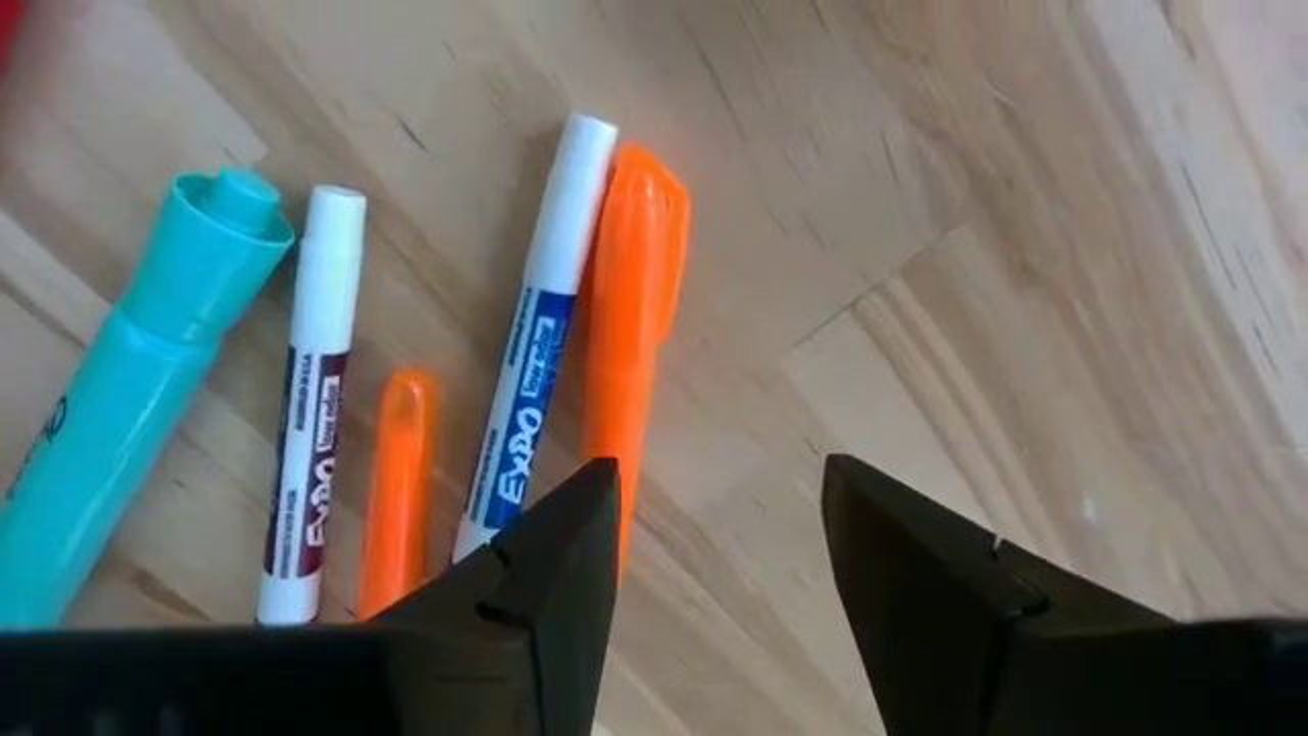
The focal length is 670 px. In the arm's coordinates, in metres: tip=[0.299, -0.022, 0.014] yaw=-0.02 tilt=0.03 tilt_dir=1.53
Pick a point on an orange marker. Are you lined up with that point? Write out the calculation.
Orange marker: at (624, 307)
Where the gripper would land: (718, 424)
Error right in the picture ≈ -0.019 m
Error up in the picture ≈ 0.027 m
Picture right, in the arm's axes = (cos(yaw), sin(yaw)) = (cos(-0.02), sin(-0.02)) = (1.000, -0.020)
Picture up, in the arm's axes = (-sin(yaw), cos(yaw)) = (0.020, 1.000)
Move = error right · picture right + error up · picture up = -0.019 · (1.000, -0.020) + 0.027 · (0.020, 1.000) = (-0.018, 0.027) m
Goal = tip + move = (0.299, -0.022) + (-0.018, 0.027) = (0.281, 0.005) m
Length of the move = √((-0.018)² + 0.027²) = 0.032 m
Lined up (within 0.02 m)? 0.032 ≥ 0.02, so no
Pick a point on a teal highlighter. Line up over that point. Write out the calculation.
Teal highlighter: at (123, 389)
Where the gripper would land: (718, 424)
Error right in the picture ≈ -0.101 m
Error up in the picture ≈ 0.015 m
Picture right, in the arm's axes = (cos(yaw), sin(yaw)) = (cos(-0.02), sin(-0.02)) = (1.000, -0.020)
Picture up, in the arm's axes = (-sin(yaw), cos(yaw)) = (0.020, 1.000)
Move = error right · picture right + error up · picture up = -0.101 · (1.000, -0.020) + 0.015 · (0.020, 1.000) = (-0.101, 0.017) m
Goal = tip + move = (0.299, -0.022) + (-0.101, 0.017) = (0.198, -0.005) m
Length of the move = √((-0.101)² + 0.017²) = 0.102 m
Lined up before the move (within 0.02 m)? 0.102 ≥ 0.02, so no
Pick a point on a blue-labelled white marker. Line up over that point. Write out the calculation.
Blue-labelled white marker: at (536, 348)
Where the gripper would land: (718, 424)
Error right in the picture ≈ -0.033 m
Error up in the picture ≈ 0.019 m
Picture right, in the arm's axes = (cos(yaw), sin(yaw)) = (cos(-0.02), sin(-0.02)) = (1.000, -0.020)
Picture up, in the arm's axes = (-sin(yaw), cos(yaw)) = (0.020, 1.000)
Move = error right · picture right + error up · picture up = -0.033 · (1.000, -0.020) + 0.019 · (0.020, 1.000) = (-0.033, 0.020) m
Goal = tip + move = (0.299, -0.022) + (-0.033, 0.020) = (0.266, -0.002) m
Length of the move = √((-0.033)² + 0.020²) = 0.039 m
Lined up before the move (within 0.02 m)? 0.039 ≥ 0.02, so no
